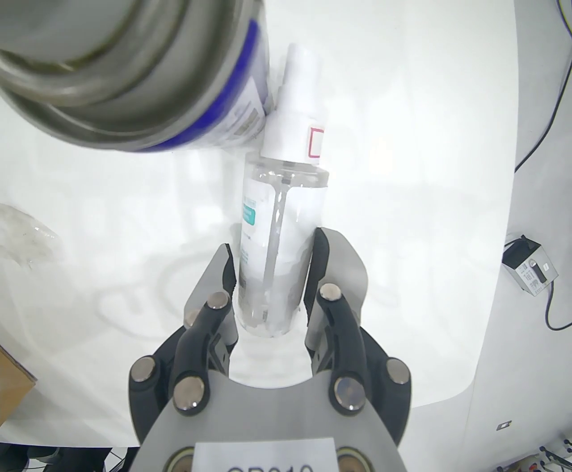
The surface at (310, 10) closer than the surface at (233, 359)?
Yes.
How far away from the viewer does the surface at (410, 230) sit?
14.8 cm.
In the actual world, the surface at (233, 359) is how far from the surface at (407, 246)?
17.7 cm.
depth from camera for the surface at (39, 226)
14.1 cm.
